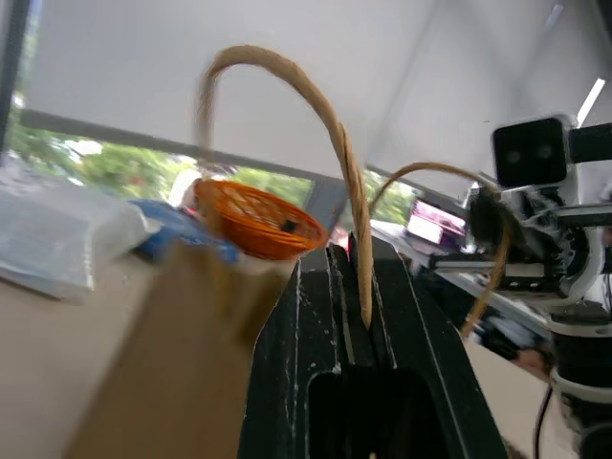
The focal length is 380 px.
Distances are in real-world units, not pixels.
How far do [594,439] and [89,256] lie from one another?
46.1 centimetres

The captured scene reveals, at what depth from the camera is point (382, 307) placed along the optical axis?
0.064 metres

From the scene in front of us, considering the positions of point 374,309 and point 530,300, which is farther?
point 530,300

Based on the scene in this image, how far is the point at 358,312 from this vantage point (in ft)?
0.216

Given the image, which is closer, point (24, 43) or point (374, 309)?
point (374, 309)

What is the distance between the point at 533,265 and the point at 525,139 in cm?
7.5

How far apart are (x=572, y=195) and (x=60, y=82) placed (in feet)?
2.196

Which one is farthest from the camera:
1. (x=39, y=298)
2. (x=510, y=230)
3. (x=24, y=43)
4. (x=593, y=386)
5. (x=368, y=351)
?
(x=24, y=43)

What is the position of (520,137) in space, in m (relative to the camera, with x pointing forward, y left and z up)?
(0.214, -0.121, 0.053)

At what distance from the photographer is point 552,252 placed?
7.28 inches

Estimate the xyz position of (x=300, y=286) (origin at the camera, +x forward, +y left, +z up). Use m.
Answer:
(0.069, 0.001, -0.010)

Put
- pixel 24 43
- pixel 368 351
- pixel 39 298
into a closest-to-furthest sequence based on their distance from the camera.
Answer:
1. pixel 368 351
2. pixel 39 298
3. pixel 24 43

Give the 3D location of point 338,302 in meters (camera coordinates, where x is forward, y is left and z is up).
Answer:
(0.067, -0.006, -0.013)

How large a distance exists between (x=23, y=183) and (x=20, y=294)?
12.6cm

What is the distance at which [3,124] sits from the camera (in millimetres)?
552

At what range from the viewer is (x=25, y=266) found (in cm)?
36.0

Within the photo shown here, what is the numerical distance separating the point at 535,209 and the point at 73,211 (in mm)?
415

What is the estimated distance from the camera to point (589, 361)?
0.270m

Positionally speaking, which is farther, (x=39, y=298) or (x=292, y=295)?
(x=39, y=298)

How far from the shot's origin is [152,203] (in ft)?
1.851

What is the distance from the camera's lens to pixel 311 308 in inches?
2.51

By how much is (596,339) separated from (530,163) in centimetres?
14.7

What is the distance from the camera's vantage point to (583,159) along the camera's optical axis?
0.200 metres
